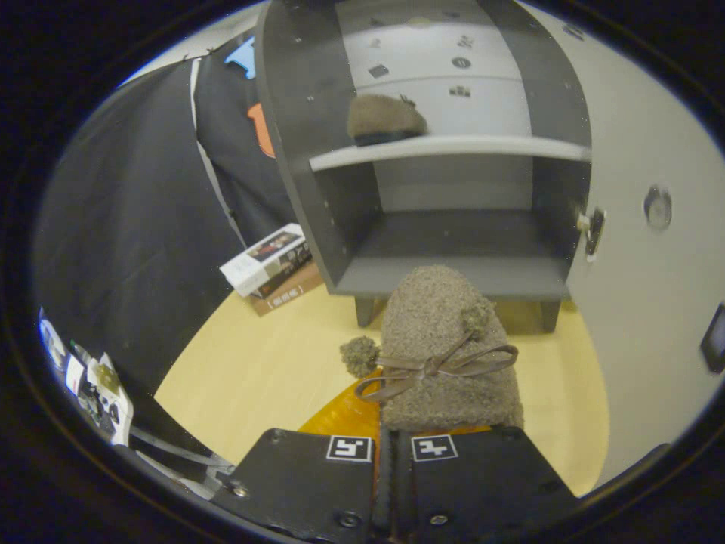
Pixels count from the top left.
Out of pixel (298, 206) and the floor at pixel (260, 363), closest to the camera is pixel (298, 206).
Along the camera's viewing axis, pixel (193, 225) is 32.1 inches out.
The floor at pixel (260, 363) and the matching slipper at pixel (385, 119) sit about 21.0 inches from each other.
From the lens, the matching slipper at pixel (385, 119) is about 9.9 inches away.
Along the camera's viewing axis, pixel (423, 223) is 20.0 inches out.
